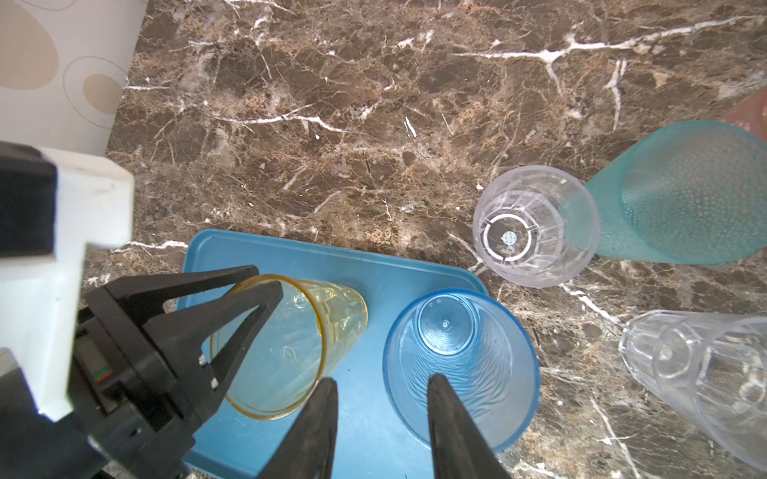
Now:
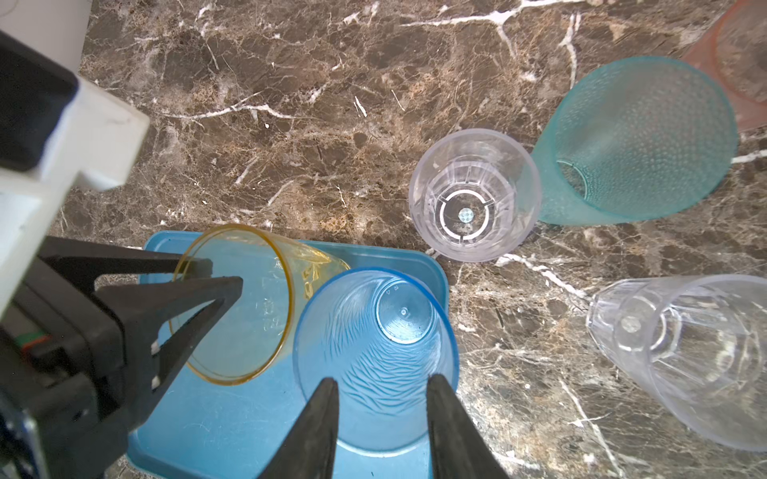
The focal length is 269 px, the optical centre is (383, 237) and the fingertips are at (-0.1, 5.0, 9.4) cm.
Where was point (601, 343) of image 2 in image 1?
[634, 367]
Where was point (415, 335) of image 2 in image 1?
[455, 347]
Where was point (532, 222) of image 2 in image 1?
[587, 256]
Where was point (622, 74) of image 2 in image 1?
[682, 132]
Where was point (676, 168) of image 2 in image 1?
[725, 217]
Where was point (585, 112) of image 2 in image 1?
[642, 159]
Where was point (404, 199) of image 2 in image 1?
[449, 218]
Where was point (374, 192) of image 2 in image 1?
[419, 208]
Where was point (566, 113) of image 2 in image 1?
[626, 159]
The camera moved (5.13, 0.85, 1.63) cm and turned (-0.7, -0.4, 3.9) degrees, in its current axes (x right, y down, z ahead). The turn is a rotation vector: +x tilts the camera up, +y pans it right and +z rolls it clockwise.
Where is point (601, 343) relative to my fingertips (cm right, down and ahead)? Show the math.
Same point in image 1: (634, 367)
Lens distortion: small
Without the rotation = (634, 367) rotated by (0.7, 0.4, -3.9) degrees = (644, 346)
Disparity in x = 644 - 601 = 43 px
Pixels from centre = 644 - 383 = 261 px
Depth = (focal length · move right - pixels from centre · move ahead) / disparity = (269 · 5.13 - 261 · 1.63) / 43 = (1379.97 - 425.43) / 43 = 954.54 / 43 = 22.2 cm
Right of the camera ≈ 18.0 cm
Down from the camera ≈ 8.2 cm
Offset = (right, down, depth) - fingertips = (18.0, 8.2, 22.2) - (-0.1, 5.0, 9.4) = (18.1, 3.2, 12.8) cm
Would closing now pinch that exact spot? no
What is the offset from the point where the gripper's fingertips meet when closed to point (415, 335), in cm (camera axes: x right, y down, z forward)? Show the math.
Same point in image 1: (455, 347)
Lens distortion: small
Without the rotation = (455, 347) rotated by (0.7, 0.4, -3.9) degrees = (464, 338)
Disparity in x = 464 - 415 = 49 px
Pixels from centre = 464 - 383 = 81 px
Depth = (focal length · move right - pixels from centre · move ahead) / disparity = (269 · 5.13 - 81 · 1.63) / 49 = (1379.97 - 132.03) / 49 = 1247.94 / 49 = 25.5 cm
Right of the camera ≈ 3.0 cm
Down from the camera ≈ 8.7 cm
Offset = (right, down, depth) - fingertips = (3.0, 8.7, 25.5) - (-0.1, 5.0, 9.4) = (3.1, 3.7, 16.1) cm
Would closing now pinch that exact spot? no
